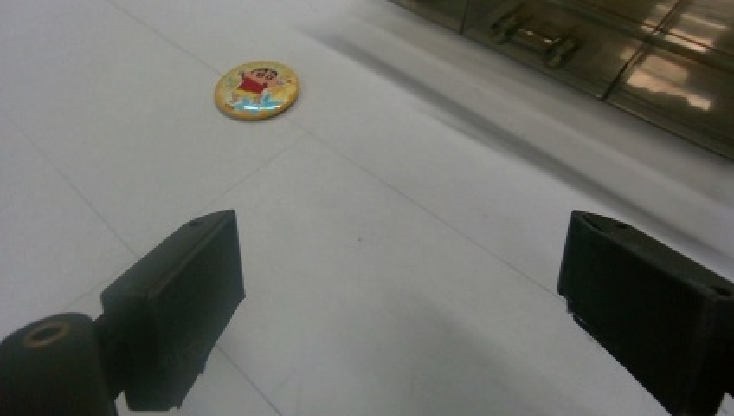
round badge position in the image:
(x=257, y=89)
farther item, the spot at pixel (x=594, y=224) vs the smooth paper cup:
No smooth paper cup in this image.
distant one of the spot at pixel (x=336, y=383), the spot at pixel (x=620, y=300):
The spot at pixel (x=336, y=383).
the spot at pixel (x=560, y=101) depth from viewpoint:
207mm.
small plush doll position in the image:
No small plush doll visible.
